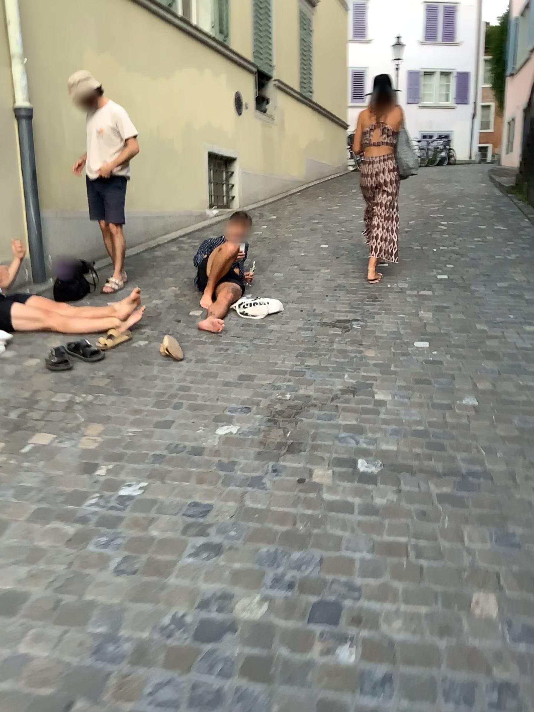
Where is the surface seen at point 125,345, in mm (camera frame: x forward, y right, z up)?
(3699, -881, 21)

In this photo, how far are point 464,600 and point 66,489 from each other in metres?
1.42

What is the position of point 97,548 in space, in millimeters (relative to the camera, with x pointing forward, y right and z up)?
(1902, -542, -643)

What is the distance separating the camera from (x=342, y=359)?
11.2 feet

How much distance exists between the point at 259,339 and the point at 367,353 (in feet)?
2.31

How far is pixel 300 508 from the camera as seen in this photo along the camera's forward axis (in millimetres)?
2096

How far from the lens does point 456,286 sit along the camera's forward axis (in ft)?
15.6

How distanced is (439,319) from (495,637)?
2721 millimetres

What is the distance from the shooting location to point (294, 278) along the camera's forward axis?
16.0 feet

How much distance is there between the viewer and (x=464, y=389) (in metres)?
3.01

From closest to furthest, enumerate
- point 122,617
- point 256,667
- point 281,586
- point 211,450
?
point 256,667 → point 122,617 → point 281,586 → point 211,450

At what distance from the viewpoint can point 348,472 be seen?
7.59 feet

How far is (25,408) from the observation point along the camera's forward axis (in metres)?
2.83

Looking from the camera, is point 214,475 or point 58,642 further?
point 214,475

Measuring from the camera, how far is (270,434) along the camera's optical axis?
260 cm

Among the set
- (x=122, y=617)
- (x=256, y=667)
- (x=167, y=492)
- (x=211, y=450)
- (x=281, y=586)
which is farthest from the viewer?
(x=211, y=450)

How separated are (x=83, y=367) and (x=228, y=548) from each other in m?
1.78

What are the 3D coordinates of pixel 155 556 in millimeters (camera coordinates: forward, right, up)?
(1863, -347, -656)

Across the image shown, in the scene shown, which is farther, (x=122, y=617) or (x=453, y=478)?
(x=453, y=478)

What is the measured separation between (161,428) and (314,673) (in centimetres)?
140

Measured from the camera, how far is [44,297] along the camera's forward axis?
14.0 ft

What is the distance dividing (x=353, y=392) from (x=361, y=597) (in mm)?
1410

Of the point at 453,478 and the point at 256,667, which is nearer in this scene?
the point at 256,667
